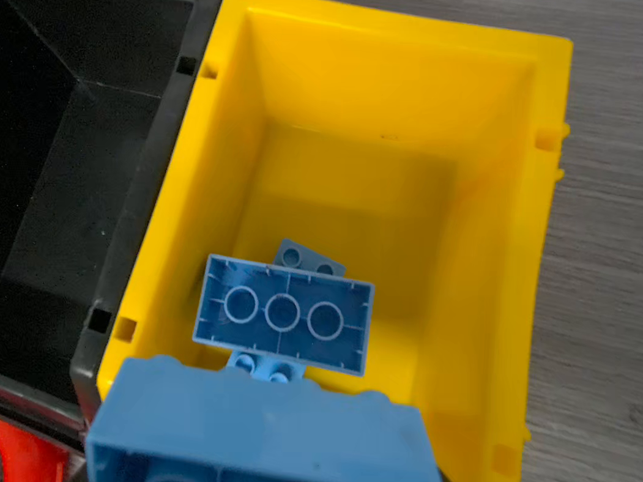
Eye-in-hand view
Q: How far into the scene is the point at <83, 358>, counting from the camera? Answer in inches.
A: Roughly 4.8 in from the viewpoint.
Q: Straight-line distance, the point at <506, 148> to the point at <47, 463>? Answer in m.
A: Approximately 0.232 m.
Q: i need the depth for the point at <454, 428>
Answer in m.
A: The point at <454, 428> sits about 0.139 m away.
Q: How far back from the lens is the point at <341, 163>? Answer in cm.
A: The camera is 21.4 cm from the point at <341, 163>.
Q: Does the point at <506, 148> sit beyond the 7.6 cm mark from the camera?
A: yes
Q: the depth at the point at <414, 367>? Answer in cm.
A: Roughly 19.6 cm from the viewpoint.
